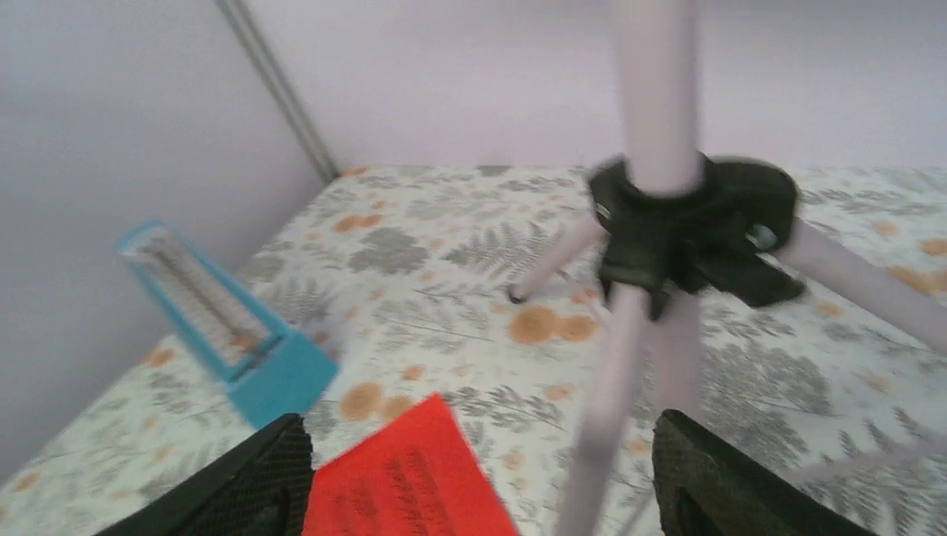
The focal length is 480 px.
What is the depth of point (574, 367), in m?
0.395
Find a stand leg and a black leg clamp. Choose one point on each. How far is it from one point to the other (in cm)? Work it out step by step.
Stand leg: at (617, 384), depth ≈ 13.3 cm
Black leg clamp: at (688, 240), depth ≈ 12.6 cm
Gap across the image ≈ 4.3 cm
Depth gap = 13.3 − 12.6 = 0.7 cm
Total distance = √(gap across the image² + depth gap²) = √(4.3² + 0.7²) = 4.4 cm
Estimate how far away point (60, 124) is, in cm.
54.7
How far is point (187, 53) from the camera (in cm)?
64.9
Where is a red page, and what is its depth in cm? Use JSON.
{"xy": [405, 486], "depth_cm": 36.0}
